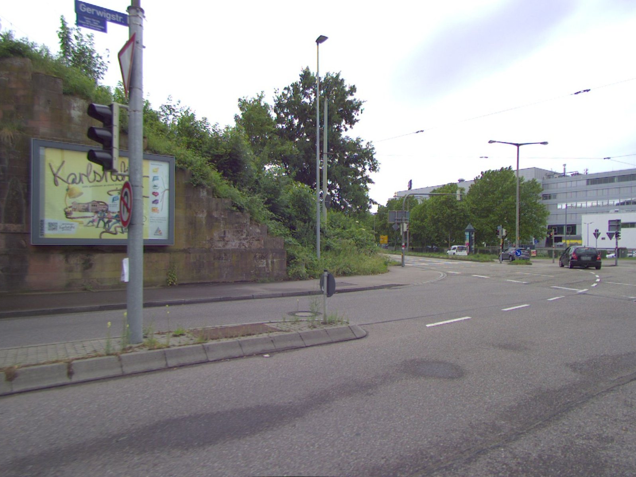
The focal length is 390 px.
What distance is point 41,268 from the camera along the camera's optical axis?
10.6 m

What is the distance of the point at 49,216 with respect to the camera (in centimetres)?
1058

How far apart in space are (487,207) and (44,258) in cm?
7555

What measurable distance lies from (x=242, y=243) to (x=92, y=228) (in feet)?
16.7

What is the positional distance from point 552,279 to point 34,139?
19601 millimetres

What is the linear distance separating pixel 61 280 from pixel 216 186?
18.6ft

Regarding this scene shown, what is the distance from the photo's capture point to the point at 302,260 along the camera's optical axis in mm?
16251

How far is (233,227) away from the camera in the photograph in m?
14.3

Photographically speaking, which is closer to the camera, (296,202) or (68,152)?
(68,152)

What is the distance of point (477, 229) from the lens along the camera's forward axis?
71.8 m

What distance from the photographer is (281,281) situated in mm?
13784

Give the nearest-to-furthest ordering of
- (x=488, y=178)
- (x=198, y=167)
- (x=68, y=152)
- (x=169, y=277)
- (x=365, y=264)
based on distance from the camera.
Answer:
(x=68, y=152), (x=169, y=277), (x=198, y=167), (x=365, y=264), (x=488, y=178)

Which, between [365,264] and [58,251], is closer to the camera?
[58,251]

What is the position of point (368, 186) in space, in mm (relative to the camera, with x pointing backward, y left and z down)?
(-44305, -5586, -5640)

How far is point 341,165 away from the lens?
41056mm

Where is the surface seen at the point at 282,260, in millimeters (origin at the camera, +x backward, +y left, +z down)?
(-15472, 1421, 858)

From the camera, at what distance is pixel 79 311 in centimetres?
814

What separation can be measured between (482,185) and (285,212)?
64.2 meters

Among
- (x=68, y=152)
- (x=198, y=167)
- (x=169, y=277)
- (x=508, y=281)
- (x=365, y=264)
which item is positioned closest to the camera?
(x=68, y=152)

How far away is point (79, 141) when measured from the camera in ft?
35.9

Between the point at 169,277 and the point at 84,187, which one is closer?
the point at 84,187

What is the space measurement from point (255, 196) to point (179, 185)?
3161 millimetres

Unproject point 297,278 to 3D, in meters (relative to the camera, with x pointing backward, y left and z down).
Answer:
(-15.39, 0.84, 1.49)
